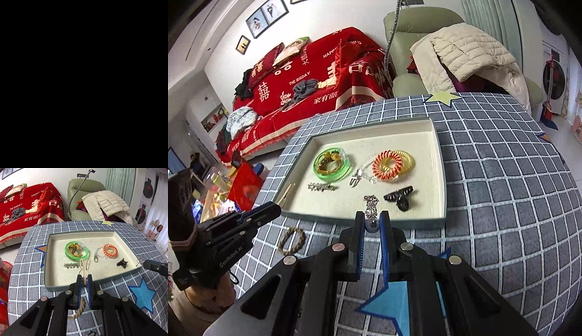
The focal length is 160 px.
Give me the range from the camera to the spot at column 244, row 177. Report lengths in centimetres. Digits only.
49.7
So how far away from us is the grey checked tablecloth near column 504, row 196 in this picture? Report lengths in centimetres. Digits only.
17.0
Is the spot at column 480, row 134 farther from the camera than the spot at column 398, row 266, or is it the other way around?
spot at column 480, row 134
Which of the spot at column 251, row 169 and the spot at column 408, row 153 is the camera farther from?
spot at column 251, row 169
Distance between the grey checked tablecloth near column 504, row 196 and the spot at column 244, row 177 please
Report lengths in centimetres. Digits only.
77.9
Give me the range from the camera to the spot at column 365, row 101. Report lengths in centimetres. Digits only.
90.3
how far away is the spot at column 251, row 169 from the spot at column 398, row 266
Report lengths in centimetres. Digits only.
69.5
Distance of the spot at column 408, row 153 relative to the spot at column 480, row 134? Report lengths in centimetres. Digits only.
16.1
